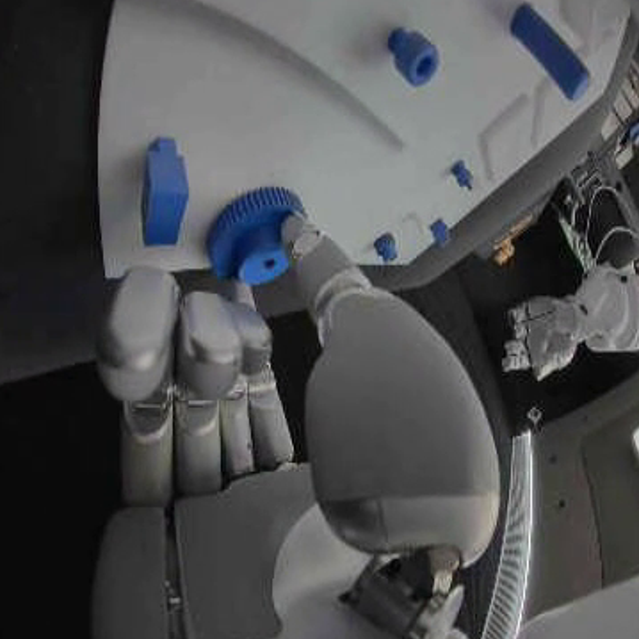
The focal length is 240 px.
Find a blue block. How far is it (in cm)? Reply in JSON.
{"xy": [164, 193], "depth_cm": 6.2}
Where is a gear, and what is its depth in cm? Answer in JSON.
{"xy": [251, 234], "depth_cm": 11.7}
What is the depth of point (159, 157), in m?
0.065
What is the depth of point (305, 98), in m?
0.078
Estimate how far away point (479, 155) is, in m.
0.154
